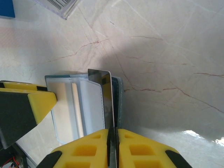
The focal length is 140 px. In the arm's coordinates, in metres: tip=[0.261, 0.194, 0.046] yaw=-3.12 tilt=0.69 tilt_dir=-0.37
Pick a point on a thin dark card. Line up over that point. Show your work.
Thin dark card: at (105, 78)
Where the gripper would land: (138, 116)
Offset right in the image: about -0.023 m
Offset up in the image: about 0.035 m
Image right, in the arm's axes = (cos(yaw), sin(yaw)) = (cos(-3.12), sin(-3.12)) = (-1.000, -0.022)
Image up, in the arm's axes = (-sin(yaw), cos(yaw)) = (0.022, -1.000)
Move = offset right * image right + offset up * image up = -0.023 * (-1.000, -0.022) + 0.035 * (0.022, -1.000) = (0.024, -0.034) m
Target = tip + move = (0.261, 0.194) + (0.024, -0.034) = (0.285, 0.160) m
Distance to move = sqrt(0.024^2 + (-0.034)^2) = 0.042 m
Lined up to begin with (within 0.02 m)? 0.042 >= 0.02, so no
